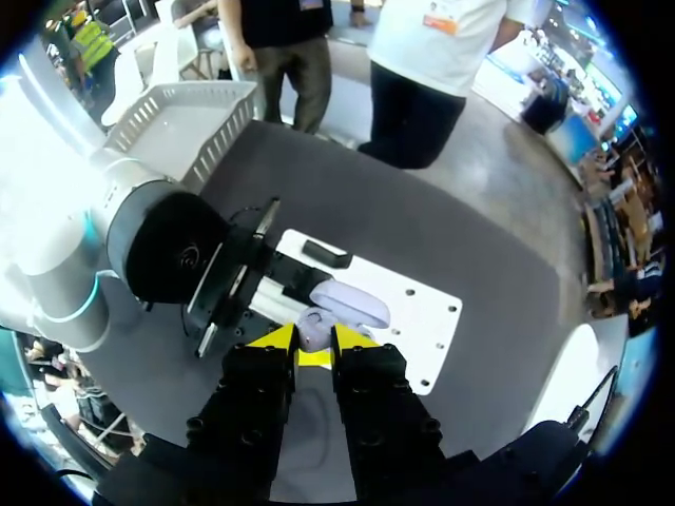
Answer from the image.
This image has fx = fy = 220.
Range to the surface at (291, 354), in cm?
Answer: Roughly 8.7 centimeters from the viewpoint.
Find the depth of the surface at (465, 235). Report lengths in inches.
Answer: It's 13.2 inches away.
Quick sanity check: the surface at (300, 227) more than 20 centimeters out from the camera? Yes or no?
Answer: yes
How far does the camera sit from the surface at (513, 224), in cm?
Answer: About 113.4 centimeters from the camera.
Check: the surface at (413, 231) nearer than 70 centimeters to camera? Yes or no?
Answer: yes
